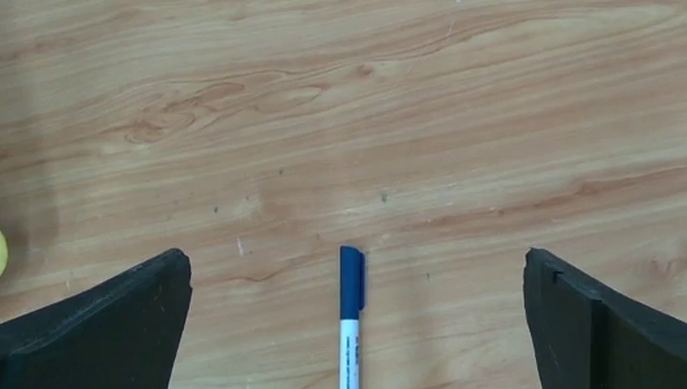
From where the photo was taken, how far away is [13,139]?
15.08 inches

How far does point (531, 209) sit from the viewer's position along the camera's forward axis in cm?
33.6

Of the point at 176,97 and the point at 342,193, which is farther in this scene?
the point at 176,97

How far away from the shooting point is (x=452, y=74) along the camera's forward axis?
367 mm

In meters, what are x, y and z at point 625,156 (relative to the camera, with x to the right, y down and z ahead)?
(0.174, -0.023, 0.340)

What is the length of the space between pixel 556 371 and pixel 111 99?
0.346 meters

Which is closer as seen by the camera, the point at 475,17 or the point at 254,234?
the point at 254,234

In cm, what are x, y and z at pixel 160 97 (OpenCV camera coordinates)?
(-12.0, -6.4, 38.2)

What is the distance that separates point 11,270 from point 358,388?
22.2 centimetres

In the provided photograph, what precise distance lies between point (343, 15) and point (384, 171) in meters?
0.117

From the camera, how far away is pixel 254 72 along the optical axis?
381 millimetres

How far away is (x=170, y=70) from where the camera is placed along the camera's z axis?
388 mm

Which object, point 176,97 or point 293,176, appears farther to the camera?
point 176,97

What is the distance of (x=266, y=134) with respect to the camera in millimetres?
367

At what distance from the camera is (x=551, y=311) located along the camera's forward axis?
123 mm

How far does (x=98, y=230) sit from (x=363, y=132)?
0.174 metres

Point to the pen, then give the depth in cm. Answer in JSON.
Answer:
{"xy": [350, 385], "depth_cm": 30.9}

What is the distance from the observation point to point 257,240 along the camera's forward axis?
34.7cm
